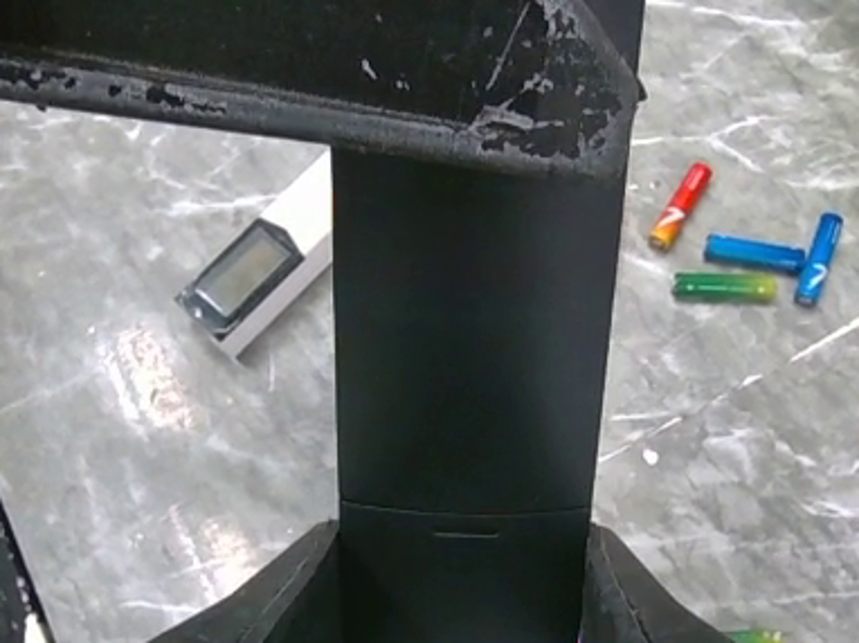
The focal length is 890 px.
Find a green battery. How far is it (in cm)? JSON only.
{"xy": [689, 286], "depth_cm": 38.6}
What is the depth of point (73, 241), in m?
0.41
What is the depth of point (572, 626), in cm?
14.4
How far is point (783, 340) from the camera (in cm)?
38.7
